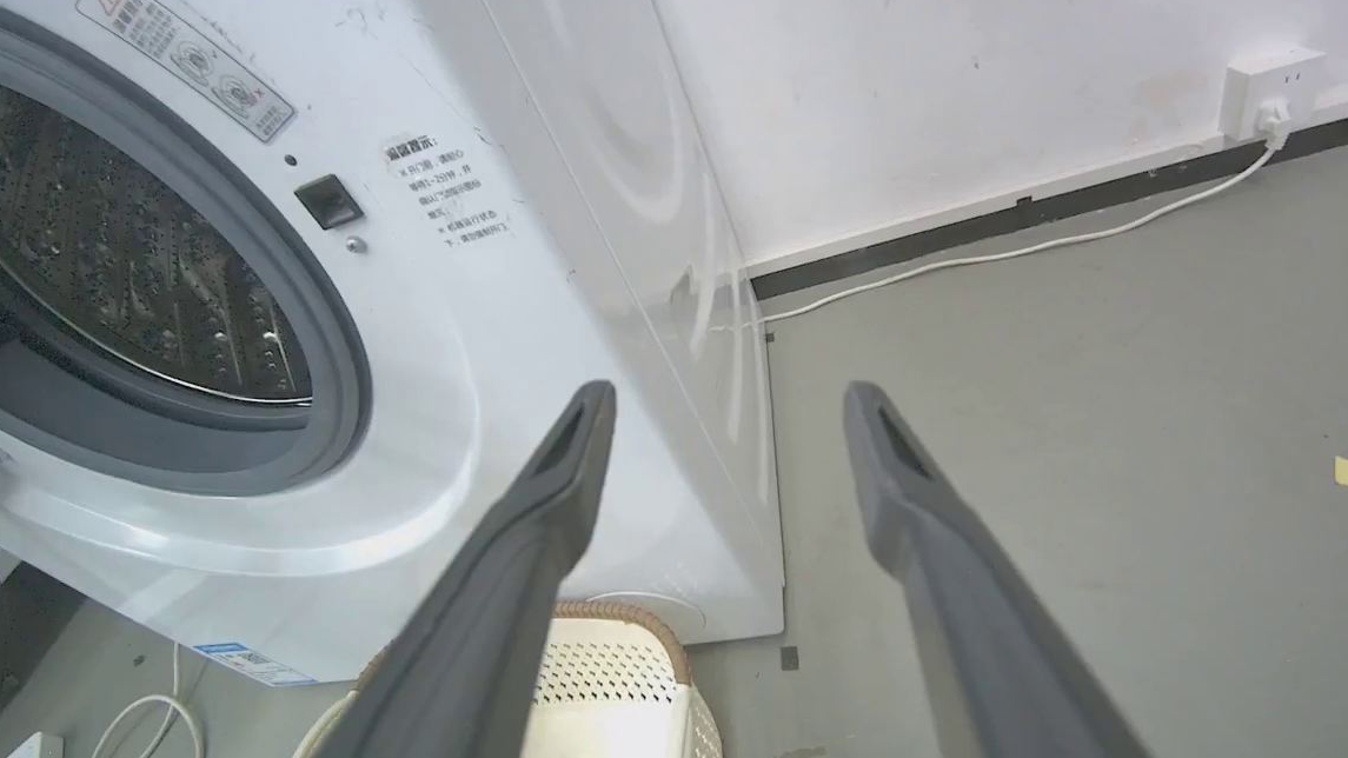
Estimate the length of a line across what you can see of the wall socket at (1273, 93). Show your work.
Physical span ≈ 11.2 cm
Edge pixels: (1222, 103), (1322, 84)
Span in the image = √((1322 − 1222)² + (103 − 84)²) = 102 px
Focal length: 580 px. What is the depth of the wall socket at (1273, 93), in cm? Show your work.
Distance = focal length × physical span ÷ span in the image = 580 × 11.2 ÷ 102 = 63.7 cm
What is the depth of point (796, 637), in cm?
52.6
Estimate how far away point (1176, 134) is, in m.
0.73
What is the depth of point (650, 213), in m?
0.41
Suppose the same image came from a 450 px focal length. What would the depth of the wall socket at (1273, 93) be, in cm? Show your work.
Distance = focal length × physical span ÷ span in the image = 450 × 11.2 ÷ 102 = 49.4 cm
